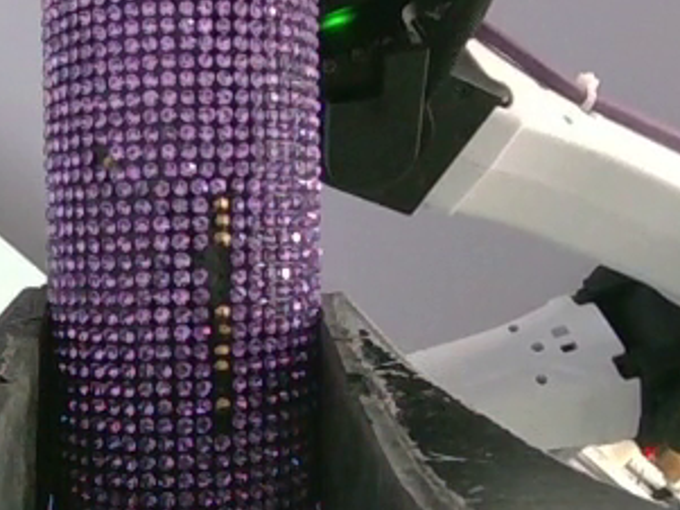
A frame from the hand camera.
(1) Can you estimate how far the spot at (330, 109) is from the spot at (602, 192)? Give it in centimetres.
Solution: 13.6 centimetres
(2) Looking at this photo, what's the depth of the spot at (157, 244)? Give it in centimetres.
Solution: 11.7 centimetres
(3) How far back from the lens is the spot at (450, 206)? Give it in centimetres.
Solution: 37.1 centimetres
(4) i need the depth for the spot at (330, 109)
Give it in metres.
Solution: 0.315 metres
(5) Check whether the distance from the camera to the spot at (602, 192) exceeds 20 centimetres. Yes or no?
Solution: yes
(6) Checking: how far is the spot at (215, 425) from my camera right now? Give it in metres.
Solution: 0.093 metres
